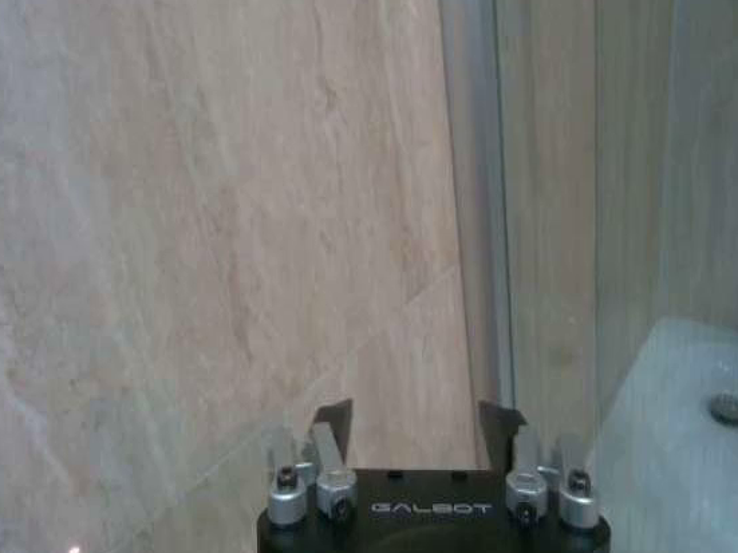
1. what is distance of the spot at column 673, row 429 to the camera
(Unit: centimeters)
~38.3 cm
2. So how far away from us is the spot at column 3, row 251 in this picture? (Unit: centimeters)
~21.7 cm
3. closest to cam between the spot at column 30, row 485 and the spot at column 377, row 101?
the spot at column 30, row 485
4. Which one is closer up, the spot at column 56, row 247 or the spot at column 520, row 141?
the spot at column 56, row 247
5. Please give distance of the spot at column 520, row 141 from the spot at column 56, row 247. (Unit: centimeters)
~36.0 cm
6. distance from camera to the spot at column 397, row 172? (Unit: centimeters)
~38.2 cm
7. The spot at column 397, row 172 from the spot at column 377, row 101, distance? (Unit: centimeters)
~4.9 cm
